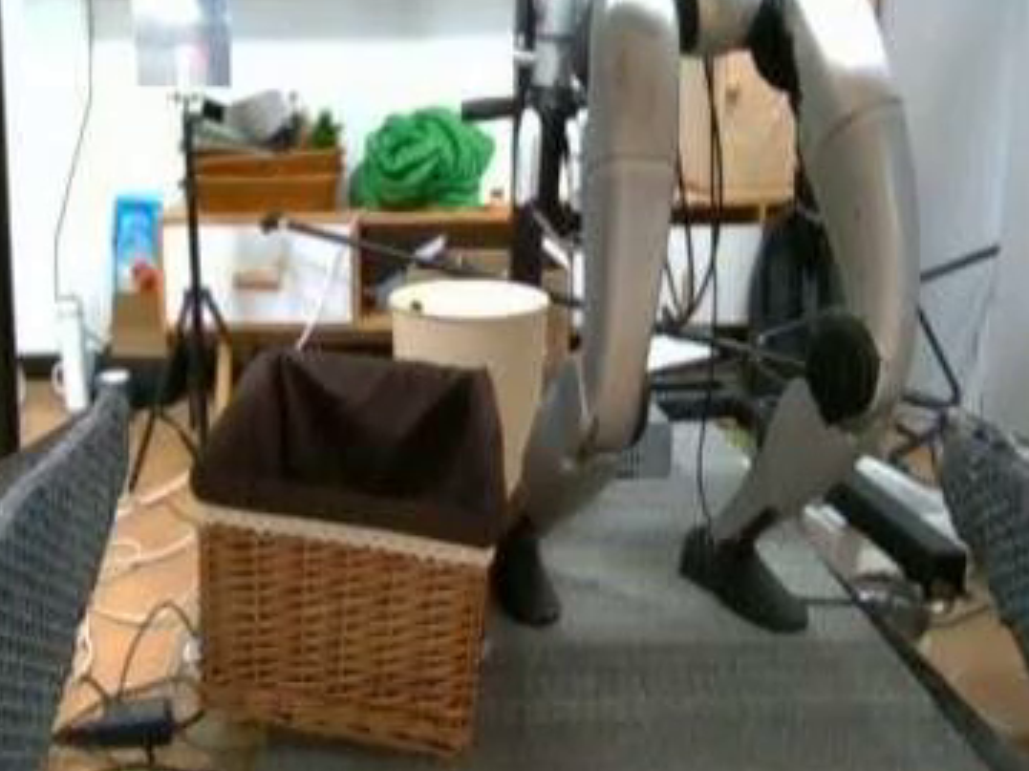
1. Could you estimate how far the wicker basket near column 339, row 629 is from the camera (centimeters)? Reply in plain English.
Somewhere near 95.8 centimeters.
2. How long is the wicker basket near column 339, row 629 physically (centimeters)? Reply in plain English.
Looks like 29.2 centimeters.
